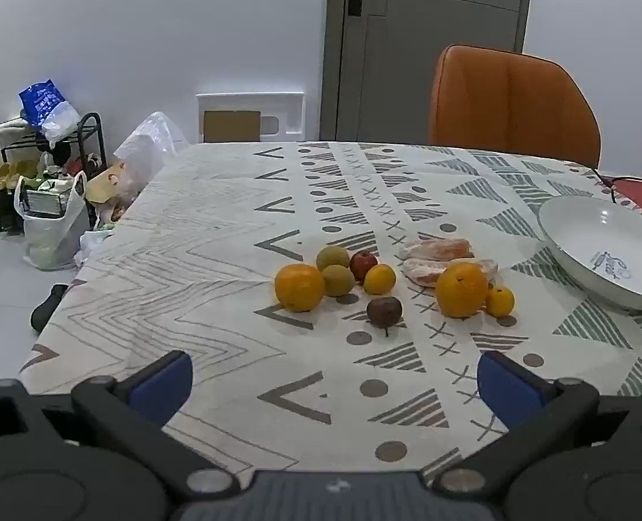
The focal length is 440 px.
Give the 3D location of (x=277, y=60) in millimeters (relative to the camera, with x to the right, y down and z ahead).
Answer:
(-185, -813, 1634)

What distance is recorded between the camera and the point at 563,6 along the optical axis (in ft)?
4.168

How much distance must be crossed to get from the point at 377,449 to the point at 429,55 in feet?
5.792

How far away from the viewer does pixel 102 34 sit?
1.486 m

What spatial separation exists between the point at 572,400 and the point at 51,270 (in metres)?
1.839

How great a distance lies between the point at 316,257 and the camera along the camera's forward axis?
0.384m

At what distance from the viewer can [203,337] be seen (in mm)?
294

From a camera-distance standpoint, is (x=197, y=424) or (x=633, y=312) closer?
(x=197, y=424)

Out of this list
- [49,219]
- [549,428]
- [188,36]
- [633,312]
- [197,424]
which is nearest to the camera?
[549,428]

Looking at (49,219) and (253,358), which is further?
(49,219)

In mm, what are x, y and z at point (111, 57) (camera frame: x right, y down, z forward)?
(-904, -857, 1552)

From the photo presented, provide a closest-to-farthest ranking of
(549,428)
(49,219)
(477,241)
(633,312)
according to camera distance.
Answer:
(549,428) → (633,312) → (477,241) → (49,219)

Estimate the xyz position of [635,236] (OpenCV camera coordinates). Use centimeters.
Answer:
(37.4, -2.7, 41.7)

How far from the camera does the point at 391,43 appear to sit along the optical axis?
1615mm

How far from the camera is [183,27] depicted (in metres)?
1.520

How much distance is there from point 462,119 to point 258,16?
3.687 ft

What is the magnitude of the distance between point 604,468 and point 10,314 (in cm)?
173.8

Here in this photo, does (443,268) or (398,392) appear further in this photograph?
(443,268)

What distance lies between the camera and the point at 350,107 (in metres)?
1.759

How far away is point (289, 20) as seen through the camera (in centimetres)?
154.5

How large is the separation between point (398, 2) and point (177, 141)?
1059 millimetres

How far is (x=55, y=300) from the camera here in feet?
4.160

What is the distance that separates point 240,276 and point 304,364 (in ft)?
0.355
